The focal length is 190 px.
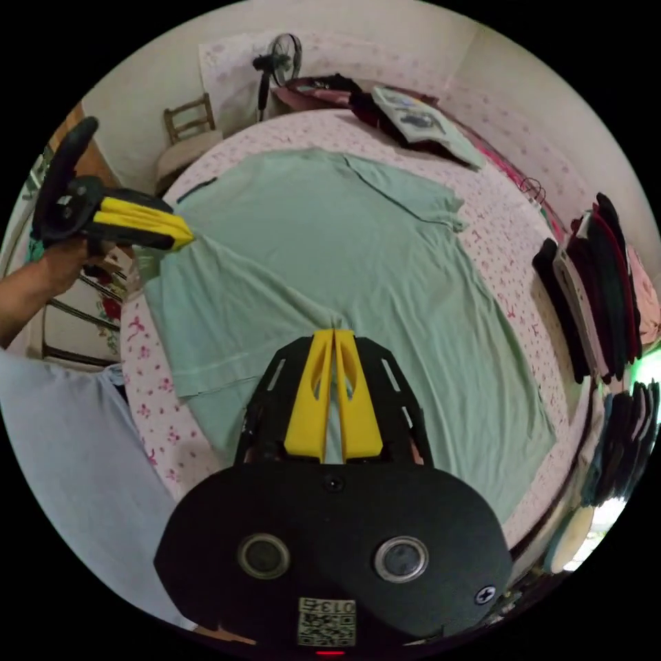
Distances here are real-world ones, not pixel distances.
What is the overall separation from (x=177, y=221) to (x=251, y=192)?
4.33 inches

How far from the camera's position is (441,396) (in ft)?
0.602

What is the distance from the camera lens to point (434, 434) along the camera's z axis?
0.174m

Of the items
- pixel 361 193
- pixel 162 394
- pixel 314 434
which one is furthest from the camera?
pixel 361 193

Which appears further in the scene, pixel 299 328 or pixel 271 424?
pixel 299 328

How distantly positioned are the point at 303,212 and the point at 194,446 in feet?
0.954

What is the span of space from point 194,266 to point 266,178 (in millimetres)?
174

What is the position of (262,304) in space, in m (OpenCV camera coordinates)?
(-0.068, -0.031, 0.182)

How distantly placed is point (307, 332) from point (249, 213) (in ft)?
0.578

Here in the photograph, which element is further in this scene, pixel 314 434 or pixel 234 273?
pixel 234 273

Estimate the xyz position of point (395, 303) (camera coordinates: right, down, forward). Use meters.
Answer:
(0.069, -0.035, 0.200)

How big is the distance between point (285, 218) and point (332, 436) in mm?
249

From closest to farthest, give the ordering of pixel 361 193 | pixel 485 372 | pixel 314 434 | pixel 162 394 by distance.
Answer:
pixel 314 434 → pixel 162 394 → pixel 485 372 → pixel 361 193

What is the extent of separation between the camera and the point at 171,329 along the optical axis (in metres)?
0.163

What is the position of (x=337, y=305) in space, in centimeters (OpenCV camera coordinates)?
(0.6, -3.1, 19.1)

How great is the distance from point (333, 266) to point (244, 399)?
0.161 meters

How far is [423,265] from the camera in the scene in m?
0.219

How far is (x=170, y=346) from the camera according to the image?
0.159m

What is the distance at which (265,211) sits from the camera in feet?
0.687

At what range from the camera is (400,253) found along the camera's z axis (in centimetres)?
21.8

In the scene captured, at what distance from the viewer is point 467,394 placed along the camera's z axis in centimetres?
18.8

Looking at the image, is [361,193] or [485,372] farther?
[361,193]

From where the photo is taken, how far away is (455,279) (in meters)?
0.222
